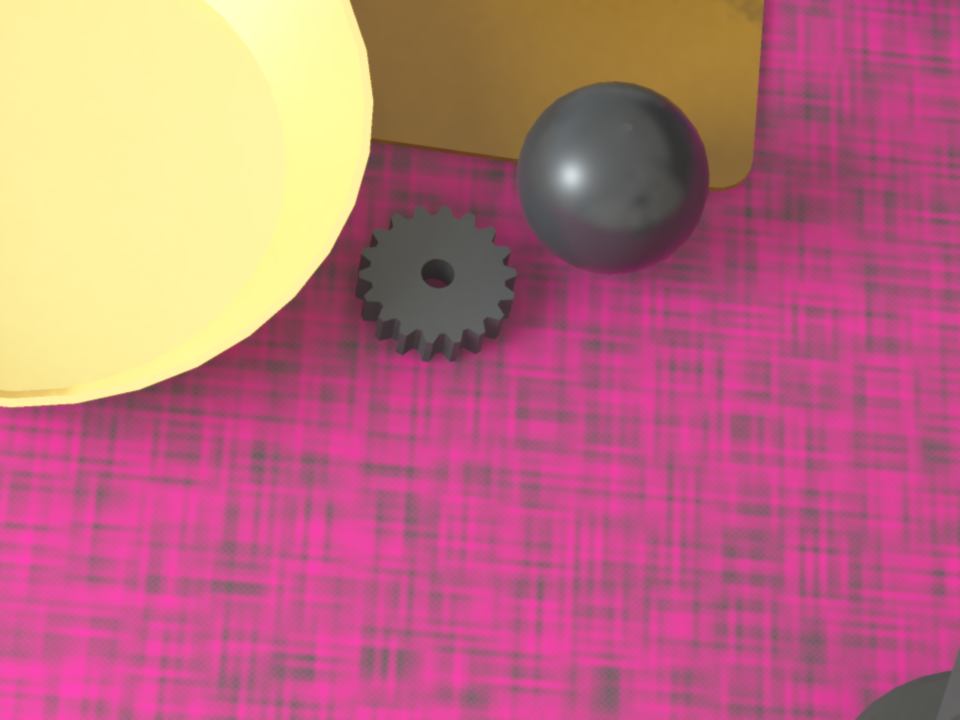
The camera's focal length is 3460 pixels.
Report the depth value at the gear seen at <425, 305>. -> In this image, the depth of the gear seen at <425, 305> is roughly 118.8 centimeters.
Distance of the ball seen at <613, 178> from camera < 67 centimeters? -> no
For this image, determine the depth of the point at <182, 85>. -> The z-distance from the camera to the point at <182, 85> is 122.8 centimeters.
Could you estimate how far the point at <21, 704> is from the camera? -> The distance between the lens and the point at <21, 704> is 111.8 centimeters.
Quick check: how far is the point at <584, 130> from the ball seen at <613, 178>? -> Straight-line distance, the point at <584, 130> to the ball seen at <613, 178>: 2.0 centimeters.
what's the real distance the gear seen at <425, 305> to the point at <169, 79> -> The distance of the gear seen at <425, 305> from the point at <169, 79> is about 12.9 centimeters.
